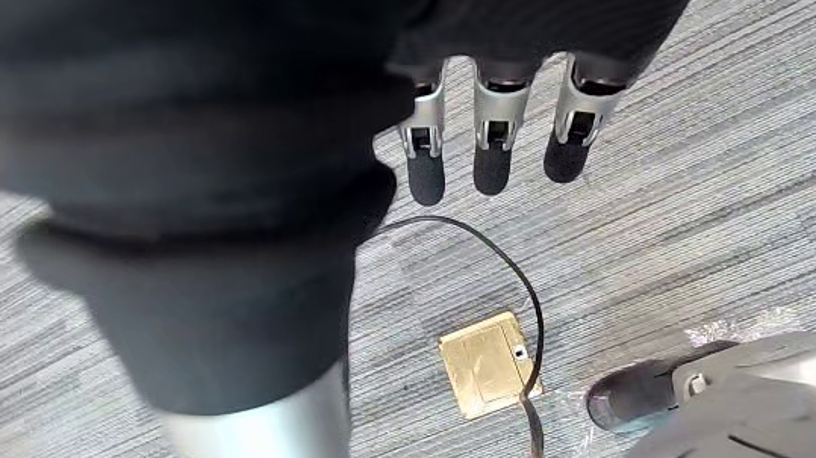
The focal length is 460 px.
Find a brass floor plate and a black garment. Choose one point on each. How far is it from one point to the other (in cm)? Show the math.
Brass floor plate: at (486, 357), depth ≈ 59.9 cm
Black garment: at (209, 6), depth ≈ 4.2 cm
Difference across the image ≈ 19.5 cm
Depth difference = 59.9 - 4.2 = 55.7 cm
Straight-line distance = √(difference across the image² + depth difference²) = √(19.5² + 55.7²) = 59.0 cm
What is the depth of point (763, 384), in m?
0.23
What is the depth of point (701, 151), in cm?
56.0
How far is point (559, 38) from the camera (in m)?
0.08
